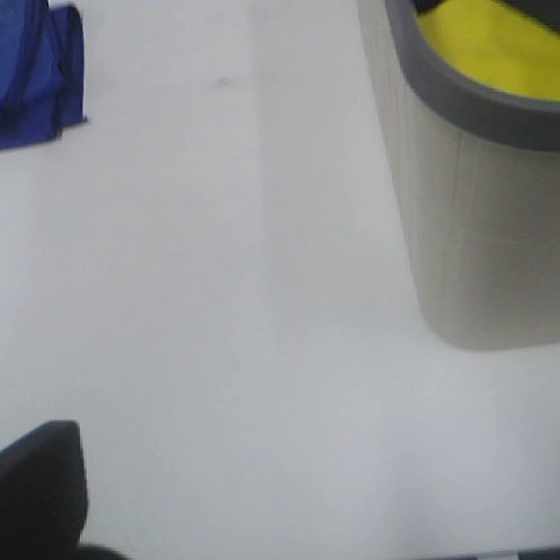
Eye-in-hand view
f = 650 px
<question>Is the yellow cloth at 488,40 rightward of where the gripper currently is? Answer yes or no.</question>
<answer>yes</answer>
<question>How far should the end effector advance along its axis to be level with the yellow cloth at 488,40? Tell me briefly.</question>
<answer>About 13.5 in.</answer>
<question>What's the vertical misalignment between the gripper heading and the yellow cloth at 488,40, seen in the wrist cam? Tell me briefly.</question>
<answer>Moving 2.8 in up aligns it.</answer>
